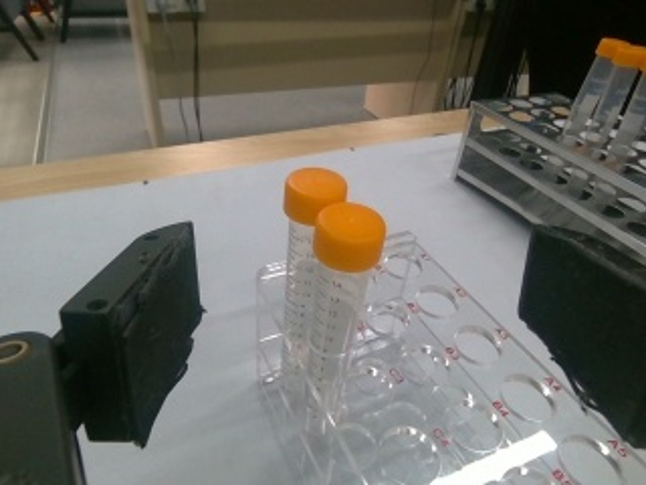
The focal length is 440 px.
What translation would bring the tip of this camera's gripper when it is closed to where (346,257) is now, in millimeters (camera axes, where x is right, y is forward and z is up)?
(-1, 11, -2)

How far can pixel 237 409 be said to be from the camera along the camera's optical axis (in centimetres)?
20.8

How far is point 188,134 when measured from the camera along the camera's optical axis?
1607 millimetres

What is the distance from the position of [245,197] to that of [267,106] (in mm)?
2129

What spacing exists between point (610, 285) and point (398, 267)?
0.386 ft

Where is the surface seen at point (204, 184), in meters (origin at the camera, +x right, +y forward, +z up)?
(-0.100, 0.368, 0.048)

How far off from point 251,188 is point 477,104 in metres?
0.20

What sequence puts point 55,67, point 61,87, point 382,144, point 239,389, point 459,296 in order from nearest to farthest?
1. point 459,296
2. point 239,389
3. point 382,144
4. point 61,87
5. point 55,67

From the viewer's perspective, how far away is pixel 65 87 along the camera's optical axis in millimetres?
2424

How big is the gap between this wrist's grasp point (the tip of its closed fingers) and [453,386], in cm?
6.8

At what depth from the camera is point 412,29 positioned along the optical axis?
1595mm

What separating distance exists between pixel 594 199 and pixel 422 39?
152.2 cm

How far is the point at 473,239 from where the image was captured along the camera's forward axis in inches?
13.20

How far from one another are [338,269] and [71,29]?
4274 mm

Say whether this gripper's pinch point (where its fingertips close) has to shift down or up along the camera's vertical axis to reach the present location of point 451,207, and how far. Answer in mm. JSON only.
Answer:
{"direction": "up", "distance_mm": 32}

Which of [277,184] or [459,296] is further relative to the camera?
[277,184]

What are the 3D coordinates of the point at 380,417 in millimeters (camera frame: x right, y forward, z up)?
(18, 136, -54)

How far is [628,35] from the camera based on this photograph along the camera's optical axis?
1.11 m

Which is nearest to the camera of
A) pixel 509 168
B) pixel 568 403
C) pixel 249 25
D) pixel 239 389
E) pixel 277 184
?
pixel 568 403

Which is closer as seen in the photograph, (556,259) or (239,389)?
(556,259)

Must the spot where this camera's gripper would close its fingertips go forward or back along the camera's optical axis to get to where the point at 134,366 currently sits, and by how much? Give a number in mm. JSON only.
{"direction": "back", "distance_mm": 45}

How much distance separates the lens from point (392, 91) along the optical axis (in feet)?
6.66

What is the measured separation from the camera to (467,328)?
0.555 feet

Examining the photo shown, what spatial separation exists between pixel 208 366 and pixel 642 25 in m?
1.33

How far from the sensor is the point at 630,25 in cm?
110.3

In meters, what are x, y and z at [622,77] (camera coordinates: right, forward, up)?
(0.224, 0.329, 0.123)

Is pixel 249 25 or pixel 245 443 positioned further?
pixel 249 25
